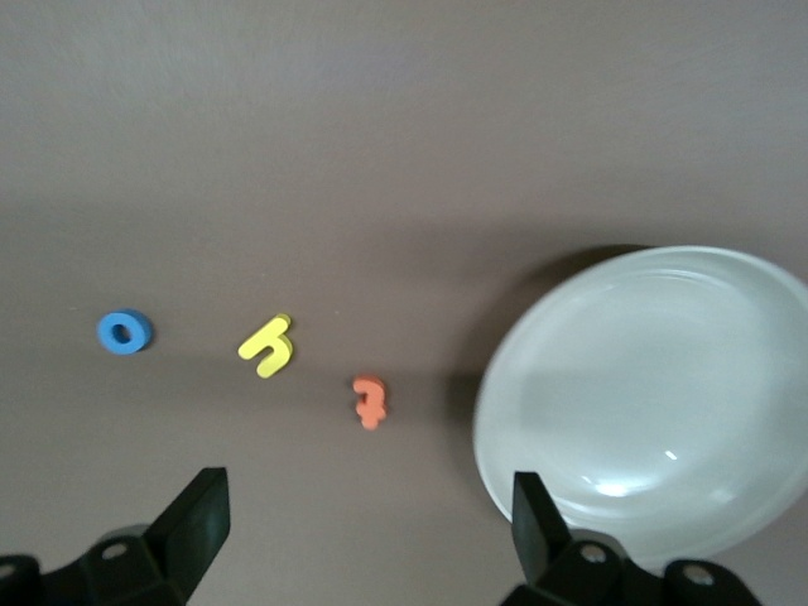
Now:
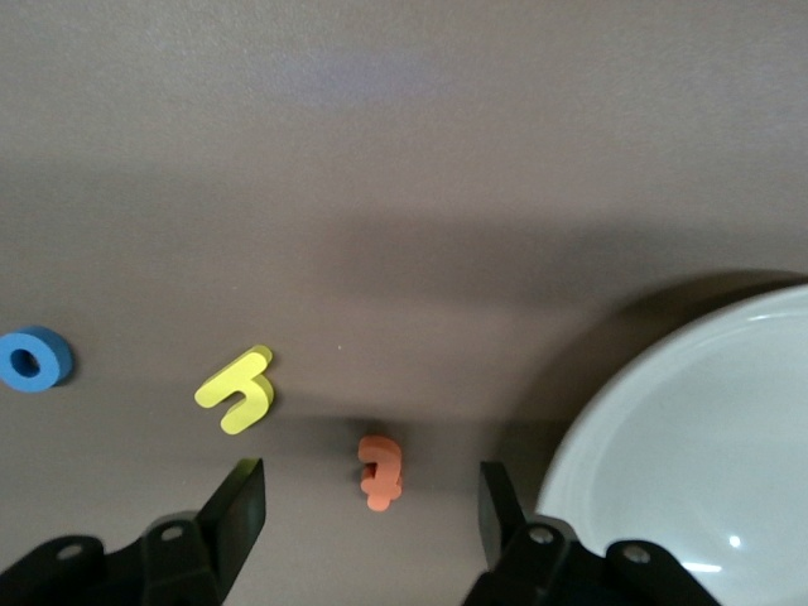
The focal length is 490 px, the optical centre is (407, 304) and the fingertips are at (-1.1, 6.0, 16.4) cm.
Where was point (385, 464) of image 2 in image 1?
[373, 393]
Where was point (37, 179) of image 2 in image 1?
[125, 208]
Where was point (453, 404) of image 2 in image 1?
[418, 351]
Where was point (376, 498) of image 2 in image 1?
[368, 419]
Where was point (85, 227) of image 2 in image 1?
[159, 239]
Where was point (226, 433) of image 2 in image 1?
[260, 377]
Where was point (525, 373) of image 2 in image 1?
[464, 325]
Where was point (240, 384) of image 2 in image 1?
[269, 341]
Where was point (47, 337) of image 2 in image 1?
[135, 315]
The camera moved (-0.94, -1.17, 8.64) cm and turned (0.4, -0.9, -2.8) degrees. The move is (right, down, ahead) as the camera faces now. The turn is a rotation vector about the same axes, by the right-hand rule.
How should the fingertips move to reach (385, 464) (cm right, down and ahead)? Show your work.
Same point in image 1: (373, 393)
Lens distortion: small
With the camera's turn undone = (373, 393) rotated by (-0.4, 0.9, 2.8) degrees = (376, 395)
Parallax in y = 395 − 464 = -69 px
Pixels from centre = 395 − 304 = 91 px
Depth = (focal length × move down − pixels from centre × move ahead) ÷ parallax = (490 × (-1.17) − 91 × 8.64) ÷ (-69) = (-573.3 − 786.24) ÷ (-69) = -1359.54 ÷ (-69) = 19.7 cm
Right of the camera = (x − centre x) × depth ÷ focal length = (385 − 407) × 19.7 ÷ 490 = -0.9 cm
Down from the camera = (y − centre y) × depth ÷ focal length = (464 − 304) × 19.7 ÷ 490 = 6.4 cm
From the fingertips = (right, down, depth) − fingertips = (-0.9, 6.4, 19.7) − (-1.1, 6.0, 16.4) = (0.2, 0.4, 3.3) cm
Is that point where the fingertips would close? no
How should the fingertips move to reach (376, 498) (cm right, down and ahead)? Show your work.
Same point in image 1: (368, 419)
Lens distortion: small
With the camera's turn undone = (368, 419) rotated by (-0.4, 0.9, 2.8) degrees = (370, 421)
Parallax in y = 421 − 498 = -77 px
Pixels from centre = 421 − 304 = 117 px
Depth = (focal length × move down − pixels from centre × move ahead) ÷ parallax = (490 × (-1.17) − 117 × 8.64) ÷ (-77) = (-573.3 − 1010.88) ÷ (-77) = -1584.18 ÷ (-77) = 20.6 cm
Right of the camera = (x − centre x) × depth ÷ focal length = (376 − 407) × 20.6 ÷ 490 = -1.3 cm
Down from the camera = (y − centre y) × depth ÷ focal length = (498 − 304) × 20.6 ÷ 490 = 8.2 cm
From the fingertips = (right, down, depth) − fingertips = (-1.3, 8.2, 20.6) − (-1.1, 6.0, 16.4) = (-0.2, 2.2, 4.2) cm
Is that point where the fingertips would close? no
